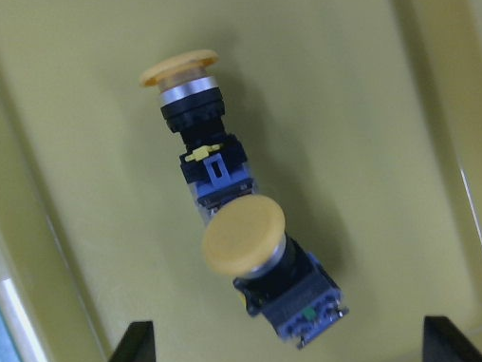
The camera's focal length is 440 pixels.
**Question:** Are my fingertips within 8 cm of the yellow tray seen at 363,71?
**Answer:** No

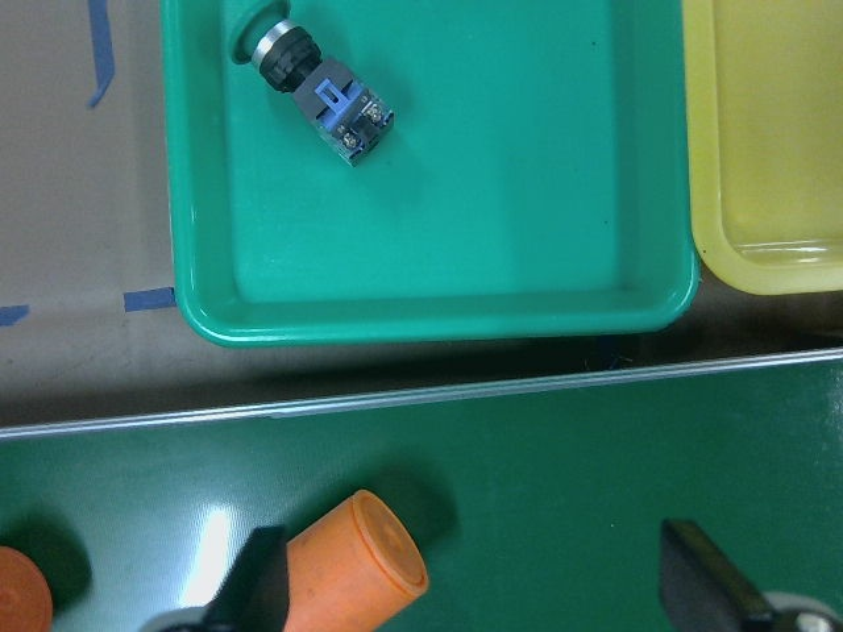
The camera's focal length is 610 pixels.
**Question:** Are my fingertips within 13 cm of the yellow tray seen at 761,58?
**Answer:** No

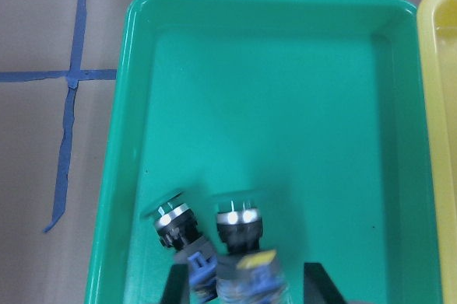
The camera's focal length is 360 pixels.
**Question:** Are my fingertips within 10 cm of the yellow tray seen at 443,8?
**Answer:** No

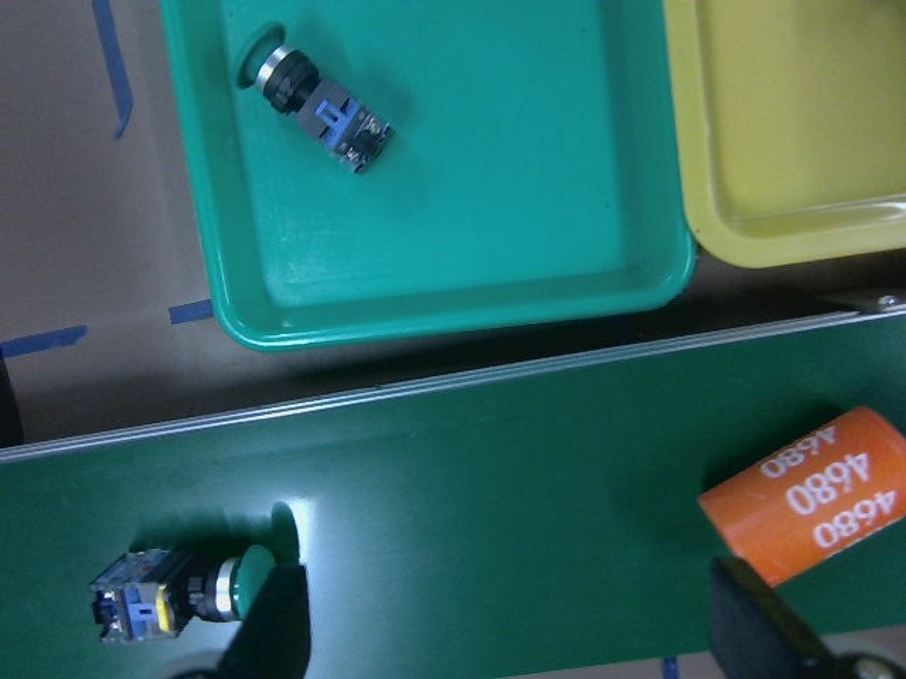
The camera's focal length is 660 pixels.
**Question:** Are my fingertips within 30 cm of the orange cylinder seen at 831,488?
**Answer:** Yes

